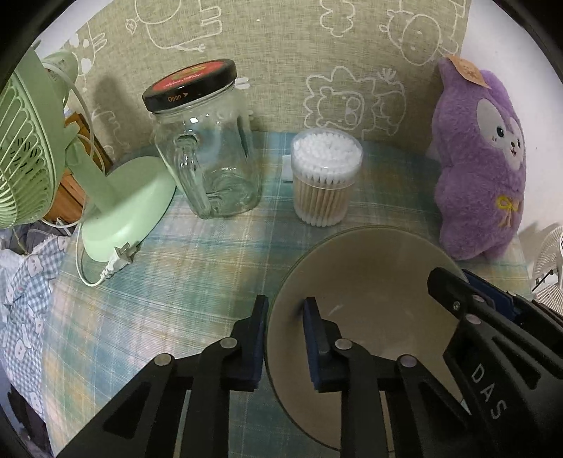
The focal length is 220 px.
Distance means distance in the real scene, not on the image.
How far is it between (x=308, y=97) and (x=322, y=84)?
0.03 metres

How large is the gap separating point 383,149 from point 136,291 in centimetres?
34.3

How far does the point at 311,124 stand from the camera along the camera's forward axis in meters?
0.25

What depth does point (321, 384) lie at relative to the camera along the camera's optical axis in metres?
0.06

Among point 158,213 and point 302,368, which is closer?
point 302,368

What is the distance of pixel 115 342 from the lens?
0.512ft

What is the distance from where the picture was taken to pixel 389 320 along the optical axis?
137mm

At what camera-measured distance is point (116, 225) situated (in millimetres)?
200

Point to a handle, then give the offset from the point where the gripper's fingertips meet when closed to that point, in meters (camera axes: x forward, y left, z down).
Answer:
[189,170], offset (0.009, 0.068, -0.089)

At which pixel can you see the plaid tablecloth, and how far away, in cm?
(197,267), 19.2 cm

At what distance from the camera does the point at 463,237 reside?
15.8 cm

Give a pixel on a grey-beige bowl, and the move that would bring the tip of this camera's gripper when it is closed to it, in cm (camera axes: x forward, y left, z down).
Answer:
[369, 275], offset (0.4, -5.7, -1.5)

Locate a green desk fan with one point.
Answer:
[31, 148]

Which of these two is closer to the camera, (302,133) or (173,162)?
(173,162)

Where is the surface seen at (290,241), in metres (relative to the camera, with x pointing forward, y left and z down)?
(0.199, -0.006, -0.004)

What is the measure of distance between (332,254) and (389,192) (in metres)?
0.15

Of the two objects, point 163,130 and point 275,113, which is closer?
point 163,130

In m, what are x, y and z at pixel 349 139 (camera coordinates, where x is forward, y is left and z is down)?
(0.156, -0.054, -0.087)

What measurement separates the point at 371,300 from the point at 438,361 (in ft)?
0.23

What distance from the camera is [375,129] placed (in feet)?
0.77

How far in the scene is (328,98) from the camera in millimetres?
209
